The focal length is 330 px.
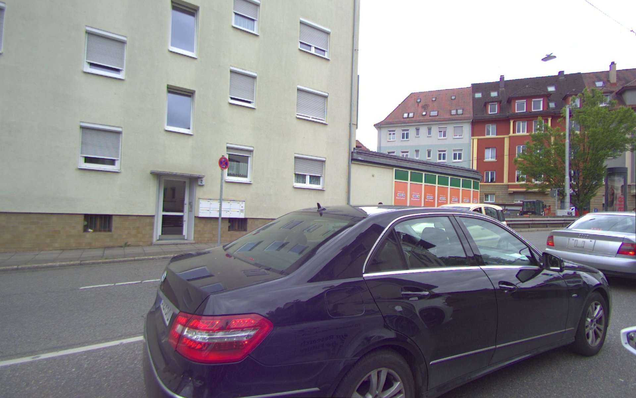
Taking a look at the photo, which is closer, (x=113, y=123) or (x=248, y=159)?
(x=113, y=123)

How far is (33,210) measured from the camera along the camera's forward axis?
9.50 meters

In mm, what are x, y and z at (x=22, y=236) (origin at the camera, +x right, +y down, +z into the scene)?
(-8554, 972, 9353)

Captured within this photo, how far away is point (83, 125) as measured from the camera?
1020cm

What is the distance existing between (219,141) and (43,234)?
6028 millimetres

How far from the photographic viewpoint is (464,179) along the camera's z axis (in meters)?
20.8

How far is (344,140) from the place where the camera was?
15603mm

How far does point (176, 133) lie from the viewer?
11539 millimetres

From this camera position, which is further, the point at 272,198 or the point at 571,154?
the point at 571,154

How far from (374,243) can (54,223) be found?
34.4 feet

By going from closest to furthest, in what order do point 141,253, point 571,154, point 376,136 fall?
point 141,253
point 571,154
point 376,136

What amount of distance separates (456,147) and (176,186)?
144 feet

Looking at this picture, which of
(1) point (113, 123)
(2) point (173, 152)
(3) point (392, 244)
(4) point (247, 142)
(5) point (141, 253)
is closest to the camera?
(3) point (392, 244)

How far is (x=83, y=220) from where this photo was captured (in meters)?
10.2

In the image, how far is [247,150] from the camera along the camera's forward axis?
13.1 m

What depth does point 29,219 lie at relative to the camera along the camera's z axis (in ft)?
31.0

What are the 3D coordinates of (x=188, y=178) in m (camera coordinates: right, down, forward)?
(-4.85, -0.80, 12.05)

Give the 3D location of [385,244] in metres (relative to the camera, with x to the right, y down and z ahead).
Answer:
(0.71, 0.45, 3.56)

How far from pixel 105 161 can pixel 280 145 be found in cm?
624

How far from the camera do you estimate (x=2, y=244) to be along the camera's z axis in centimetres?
913

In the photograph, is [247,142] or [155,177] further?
[247,142]

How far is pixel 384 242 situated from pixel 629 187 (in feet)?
175

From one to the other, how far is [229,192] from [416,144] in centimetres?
4363
